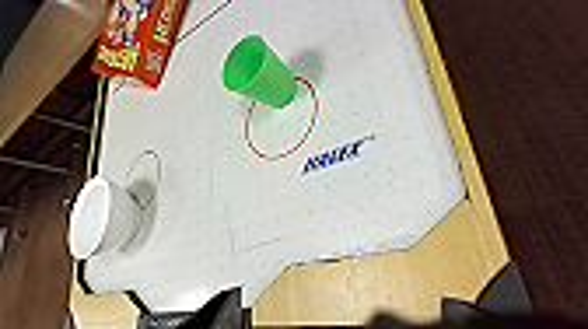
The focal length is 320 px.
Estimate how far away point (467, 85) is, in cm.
104.1
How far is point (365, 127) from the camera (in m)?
0.35
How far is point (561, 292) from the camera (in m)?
0.79
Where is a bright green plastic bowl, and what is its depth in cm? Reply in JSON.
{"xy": [257, 78], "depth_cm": 36.8}
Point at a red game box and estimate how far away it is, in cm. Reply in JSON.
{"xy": [134, 43], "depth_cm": 65.8}
